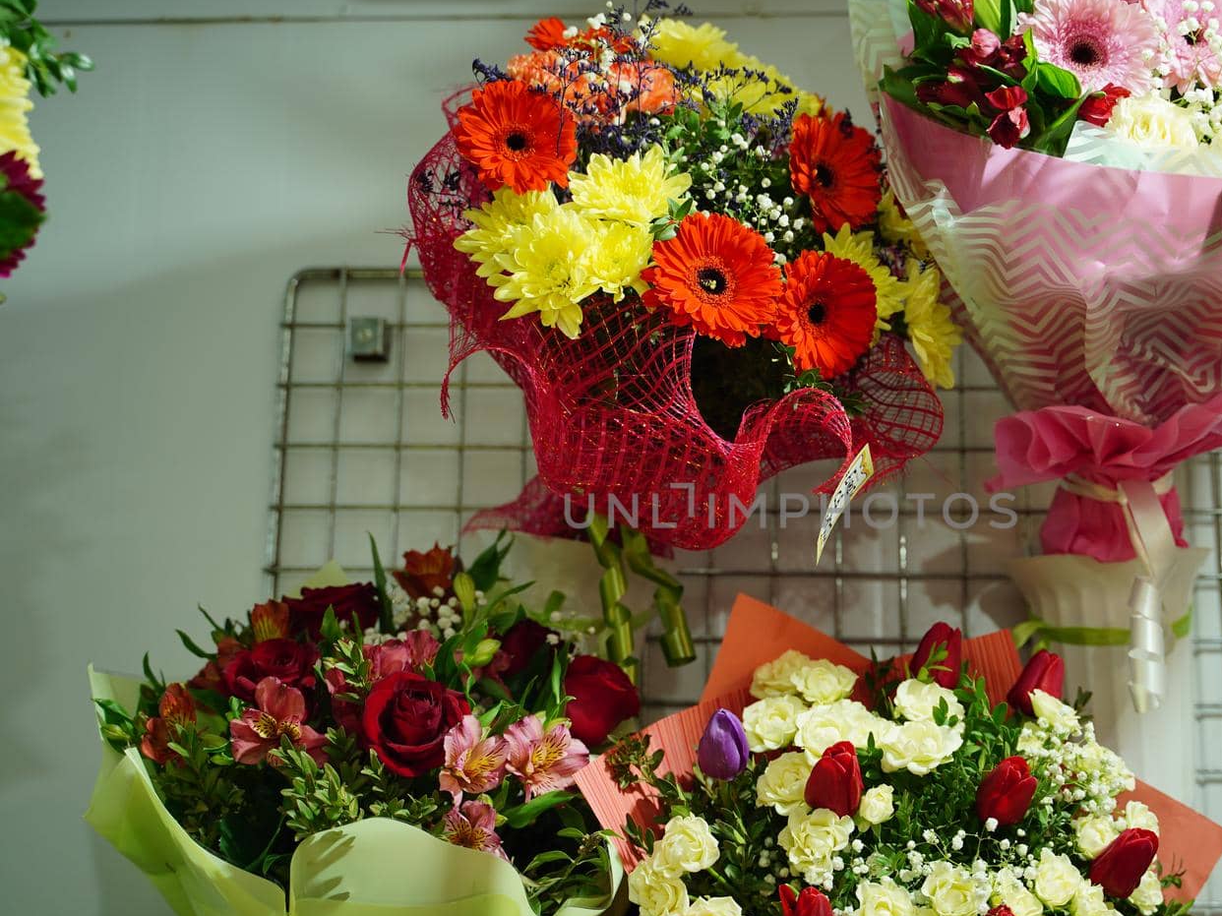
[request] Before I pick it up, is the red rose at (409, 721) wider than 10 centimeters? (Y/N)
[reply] N
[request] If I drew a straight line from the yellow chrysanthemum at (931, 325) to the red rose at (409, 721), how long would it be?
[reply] about 43.5 centimeters
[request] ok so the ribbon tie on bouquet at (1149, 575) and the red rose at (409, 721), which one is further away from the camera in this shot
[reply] the ribbon tie on bouquet
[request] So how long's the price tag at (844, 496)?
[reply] about 8.2 centimeters
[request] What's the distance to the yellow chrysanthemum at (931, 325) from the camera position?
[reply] about 105.2 centimeters
